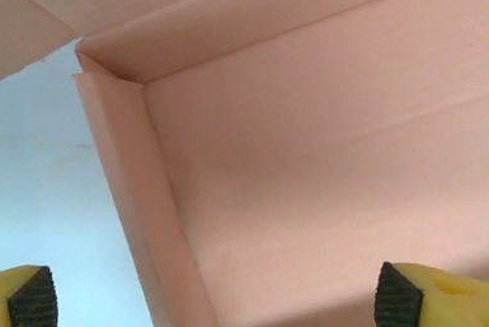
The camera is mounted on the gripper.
Input: For alignment with the pink paper box @ (371, 117), how should the TCP move across and up or down in its own frame?
Output: 0.049m right, then 0.001m up
Input: if the hand moves 0.03m straight ahead, does it still fall short of the pink paper box @ (371, 117)
Yes or no?
Output: yes
